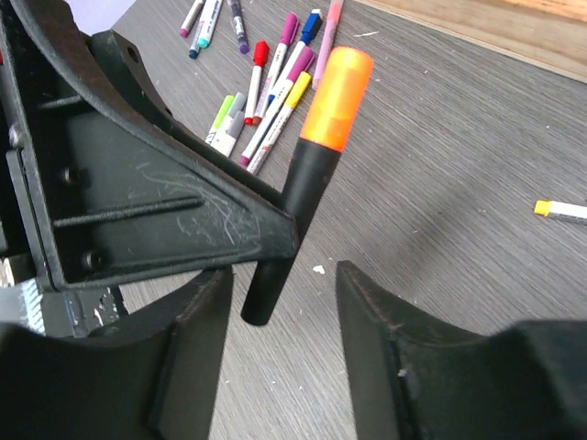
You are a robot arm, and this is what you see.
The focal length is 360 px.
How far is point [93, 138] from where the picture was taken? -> Roughly 4.8 in.
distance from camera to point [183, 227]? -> Roughly 4.9 in.
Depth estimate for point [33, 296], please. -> Roughly 17.8 in.
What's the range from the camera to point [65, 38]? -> Roughly 4.5 in.
